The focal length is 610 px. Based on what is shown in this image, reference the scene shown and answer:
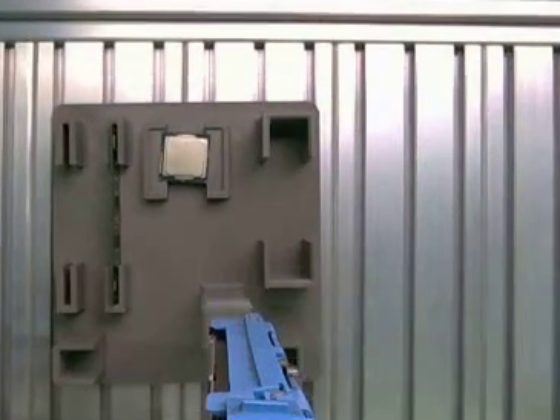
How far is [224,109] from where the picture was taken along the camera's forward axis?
46.6cm

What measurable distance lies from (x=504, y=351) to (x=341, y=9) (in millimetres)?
300

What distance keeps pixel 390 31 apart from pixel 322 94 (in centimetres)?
7.4

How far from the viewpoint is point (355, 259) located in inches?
19.18

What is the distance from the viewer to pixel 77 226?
45.5 cm

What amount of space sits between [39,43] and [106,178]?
0.121 metres

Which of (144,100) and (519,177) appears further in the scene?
(519,177)

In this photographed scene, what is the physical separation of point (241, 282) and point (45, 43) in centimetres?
24.3

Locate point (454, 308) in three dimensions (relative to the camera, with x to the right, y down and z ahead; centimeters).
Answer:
(13.7, 7.8, 49.6)

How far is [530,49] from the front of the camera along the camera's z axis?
0.502 meters

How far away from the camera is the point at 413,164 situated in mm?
492

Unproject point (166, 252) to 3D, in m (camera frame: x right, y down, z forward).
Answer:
(-0.088, 0.032, 0.461)

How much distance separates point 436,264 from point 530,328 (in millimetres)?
91

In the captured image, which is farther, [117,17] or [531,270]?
[531,270]

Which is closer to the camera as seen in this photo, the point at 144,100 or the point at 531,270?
the point at 144,100

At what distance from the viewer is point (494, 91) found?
49.9 centimetres

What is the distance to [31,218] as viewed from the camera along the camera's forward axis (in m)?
0.459

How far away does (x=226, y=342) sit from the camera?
0.672 feet

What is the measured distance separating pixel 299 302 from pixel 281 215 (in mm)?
69

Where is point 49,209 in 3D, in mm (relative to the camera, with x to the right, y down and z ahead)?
(-180, -1, 460)

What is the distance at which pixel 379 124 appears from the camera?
0.489 m
